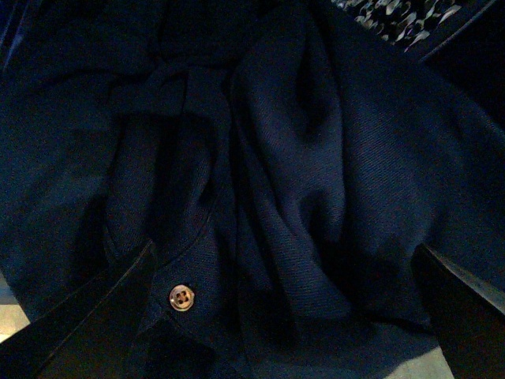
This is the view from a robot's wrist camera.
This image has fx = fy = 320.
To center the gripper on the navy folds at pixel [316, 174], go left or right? right
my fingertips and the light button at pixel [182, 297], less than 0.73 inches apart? no
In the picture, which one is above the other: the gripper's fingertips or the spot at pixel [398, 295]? the gripper's fingertips
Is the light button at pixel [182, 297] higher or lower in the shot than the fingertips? lower
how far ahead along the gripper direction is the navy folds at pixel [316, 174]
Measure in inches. 0.8
